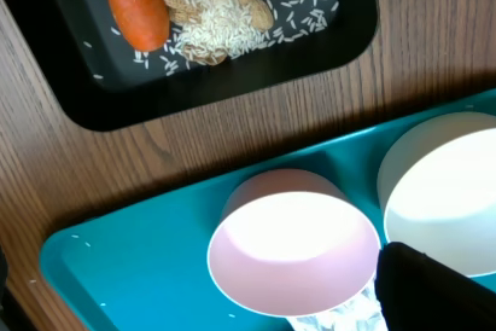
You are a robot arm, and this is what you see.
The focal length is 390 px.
Which image half, right or left, should the arm drop a lid in so it is on the other side from the part of the teal tray seen at column 122, row 261?
(A) left (B) right
(B)
If the photo were mistakenly rotated 180 degrees and then flipped top-to-bottom, which side of centre would the teal tray seen at column 122, row 261 be on, right or left?
(A) right (B) left
(A)
